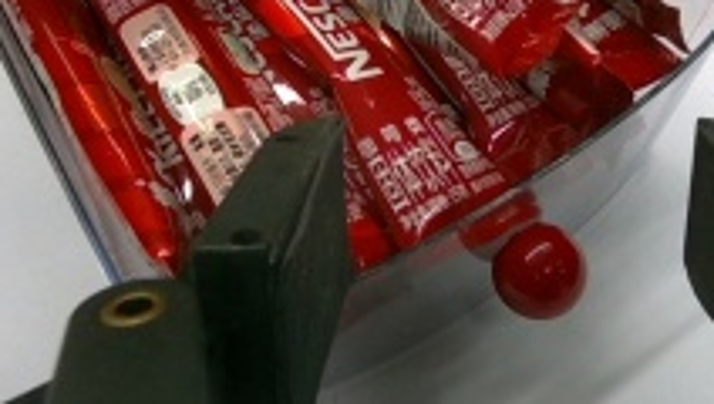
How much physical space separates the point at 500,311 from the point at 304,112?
0.063 metres

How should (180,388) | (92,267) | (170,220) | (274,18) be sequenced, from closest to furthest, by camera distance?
1. (180,388)
2. (170,220)
3. (274,18)
4. (92,267)

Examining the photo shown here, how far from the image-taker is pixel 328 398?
0.158m

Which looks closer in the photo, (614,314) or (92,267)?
(614,314)

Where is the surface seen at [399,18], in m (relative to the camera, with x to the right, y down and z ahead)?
(0.008, -0.034, 0.134)

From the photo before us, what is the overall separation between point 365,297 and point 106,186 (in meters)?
0.044

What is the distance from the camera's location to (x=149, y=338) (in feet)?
0.223

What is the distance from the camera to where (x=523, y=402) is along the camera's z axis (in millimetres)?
150

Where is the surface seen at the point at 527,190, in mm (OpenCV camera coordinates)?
(29, -2, 122)

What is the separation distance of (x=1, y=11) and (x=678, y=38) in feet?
0.416

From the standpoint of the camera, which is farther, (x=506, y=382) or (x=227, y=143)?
(x=506, y=382)

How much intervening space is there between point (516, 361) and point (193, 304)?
0.100 metres

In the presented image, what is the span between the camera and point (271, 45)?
149mm

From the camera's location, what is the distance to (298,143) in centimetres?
9.3

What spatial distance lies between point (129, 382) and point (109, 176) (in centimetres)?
6.2

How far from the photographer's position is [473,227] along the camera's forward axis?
0.394 ft

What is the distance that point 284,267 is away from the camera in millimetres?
72

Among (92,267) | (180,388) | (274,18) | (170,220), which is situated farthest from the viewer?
(92,267)

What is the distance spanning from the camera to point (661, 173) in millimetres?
176

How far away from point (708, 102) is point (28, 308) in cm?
17.8

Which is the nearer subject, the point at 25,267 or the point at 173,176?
the point at 173,176

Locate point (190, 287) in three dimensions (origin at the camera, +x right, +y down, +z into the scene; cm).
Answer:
(-1.5, 0.8, 7.3)

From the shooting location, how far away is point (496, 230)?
125 mm
